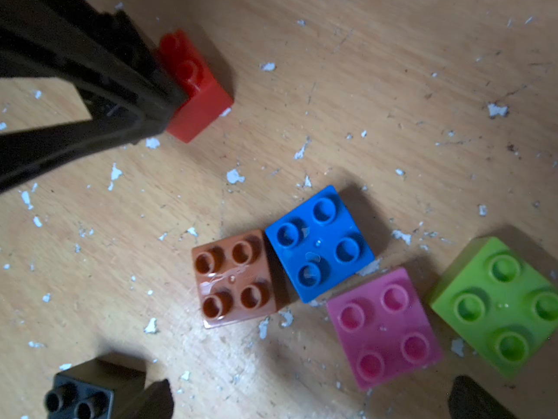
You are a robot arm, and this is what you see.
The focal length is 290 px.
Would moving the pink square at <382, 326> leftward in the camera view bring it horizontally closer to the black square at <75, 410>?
Yes.
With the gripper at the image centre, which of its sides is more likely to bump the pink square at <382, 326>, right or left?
Right.
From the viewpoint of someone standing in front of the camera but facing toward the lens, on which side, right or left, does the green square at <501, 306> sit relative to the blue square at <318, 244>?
Left.
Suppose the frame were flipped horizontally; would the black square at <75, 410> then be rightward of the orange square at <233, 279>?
Yes.
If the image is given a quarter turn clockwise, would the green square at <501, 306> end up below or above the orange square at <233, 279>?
Below.
